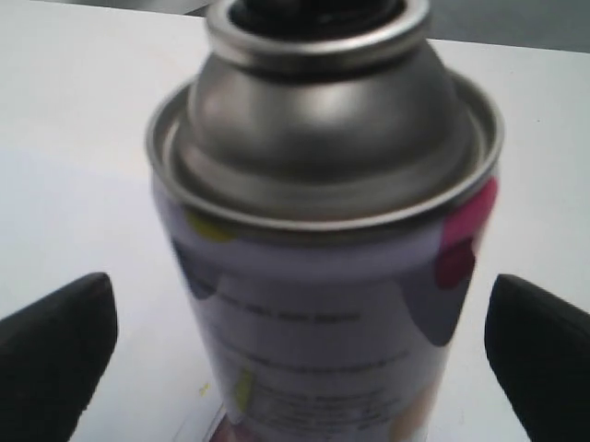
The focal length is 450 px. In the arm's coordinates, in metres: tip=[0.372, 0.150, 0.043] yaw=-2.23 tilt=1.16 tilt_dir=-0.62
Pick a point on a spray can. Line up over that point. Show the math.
Spray can: pixel (300, 271)
Spot straight below the gripper: (307, 423)
Offset right in the picture ≈ 0.002 m
Offset up in the picture ≈ -0.026 m, ignoring height (the point only appears above the landing spot because of the viewpoint)
Picture right, in the arm's axes = (cos(yaw), sin(yaw)) = (cos(-2.23), sin(-2.23)) = (-0.612, -0.790)
Picture up, in the arm's axes = (-sin(yaw), cos(yaw)) = (0.790, -0.612)
Move = offset right × picture right + offset up × picture up = 0.002 × (-0.612, -0.790) + (-0.026) × (0.790, -0.612) = (-0.022, 0.014) m
Target = tip + move = (0.372, 0.150) + (-0.022, 0.014) = (0.350, 0.164) m
Distance to move = √((-0.022)² + 0.014²) = 0.026 m
Lined up already (within 0.02 m)? 0.026 ≥ 0.02, so no
